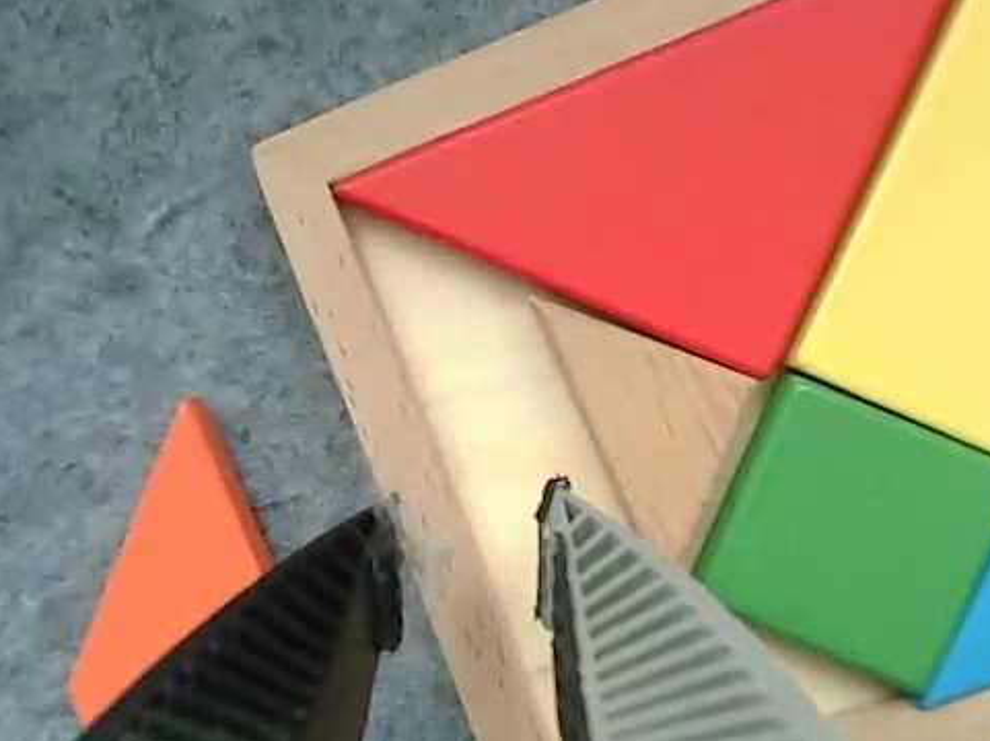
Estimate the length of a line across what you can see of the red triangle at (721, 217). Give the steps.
Physical size ≈ 4.6 cm
Opposite edges: (653, 52), (780, 358)
Apparent size = √((780 - 653)² + (358 - 52)²) = 331 px
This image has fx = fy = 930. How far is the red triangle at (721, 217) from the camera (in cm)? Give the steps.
Depth = focal length · physical size / apparent size = 930 · 4.6 / 331 = 12.9 cm
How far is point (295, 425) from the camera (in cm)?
14.7
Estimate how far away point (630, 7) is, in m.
0.131
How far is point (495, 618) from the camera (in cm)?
13.7
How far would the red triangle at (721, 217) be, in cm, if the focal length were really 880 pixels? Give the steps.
Depth = focal length · physical size / apparent size = 880 · 4.6 / 331 = 12.2 cm
